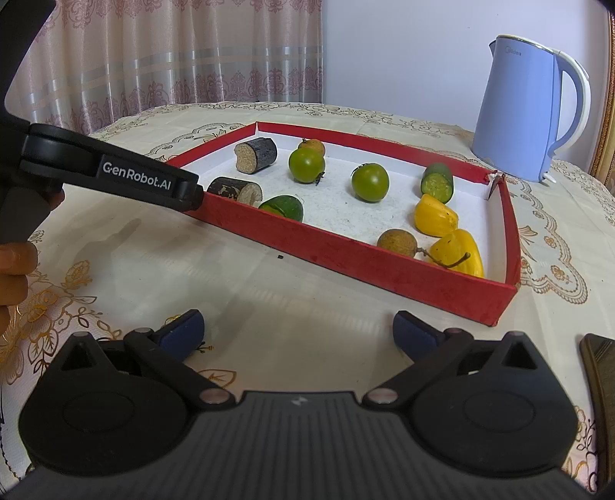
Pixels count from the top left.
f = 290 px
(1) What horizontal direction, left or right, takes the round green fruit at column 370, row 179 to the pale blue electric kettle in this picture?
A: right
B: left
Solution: A
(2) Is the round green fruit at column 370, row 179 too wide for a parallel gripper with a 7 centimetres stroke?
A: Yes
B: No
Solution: B
